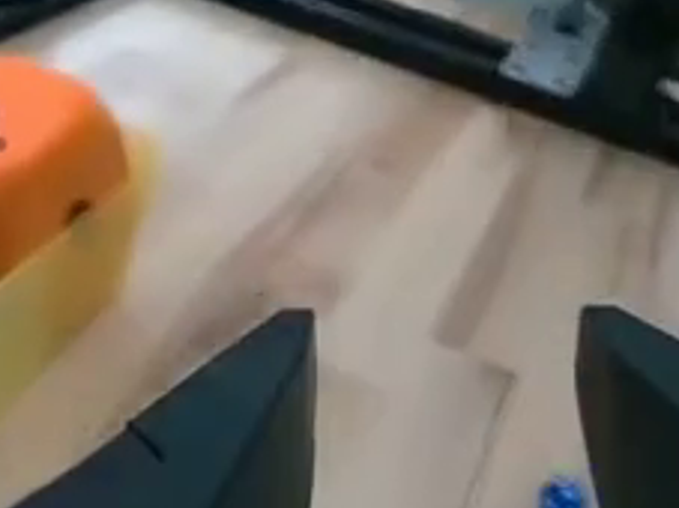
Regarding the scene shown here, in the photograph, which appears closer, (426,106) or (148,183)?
(148,183)

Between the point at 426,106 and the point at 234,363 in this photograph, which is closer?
the point at 234,363

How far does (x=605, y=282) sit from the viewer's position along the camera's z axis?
0.514 meters

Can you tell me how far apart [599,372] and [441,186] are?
0.467 meters

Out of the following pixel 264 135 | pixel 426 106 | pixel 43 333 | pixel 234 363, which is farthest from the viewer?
pixel 426 106

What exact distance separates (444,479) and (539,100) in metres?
0.362

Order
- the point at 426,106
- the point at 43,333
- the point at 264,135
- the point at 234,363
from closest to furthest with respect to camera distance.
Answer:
the point at 234,363 → the point at 43,333 → the point at 264,135 → the point at 426,106

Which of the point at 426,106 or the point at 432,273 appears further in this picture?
the point at 426,106

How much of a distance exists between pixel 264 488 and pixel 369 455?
1.009 ft

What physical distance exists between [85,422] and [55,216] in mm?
78

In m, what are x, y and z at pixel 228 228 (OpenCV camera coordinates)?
(-0.055, -0.013, 0.484)

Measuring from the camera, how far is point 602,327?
10.1 centimetres

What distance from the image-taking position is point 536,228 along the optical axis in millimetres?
546

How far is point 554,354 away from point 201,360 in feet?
0.542

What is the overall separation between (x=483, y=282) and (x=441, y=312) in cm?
3.8

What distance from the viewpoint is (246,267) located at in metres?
0.462

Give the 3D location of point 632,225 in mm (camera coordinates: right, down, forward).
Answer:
(175, -17, 573)

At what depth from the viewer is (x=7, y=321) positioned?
0.330m

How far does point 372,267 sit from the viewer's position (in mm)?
483

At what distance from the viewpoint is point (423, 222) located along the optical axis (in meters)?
0.524

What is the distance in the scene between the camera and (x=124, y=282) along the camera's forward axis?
42.2 cm

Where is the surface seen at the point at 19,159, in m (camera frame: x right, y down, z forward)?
(-0.109, -0.033, 0.332)

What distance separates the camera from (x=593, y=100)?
657 mm
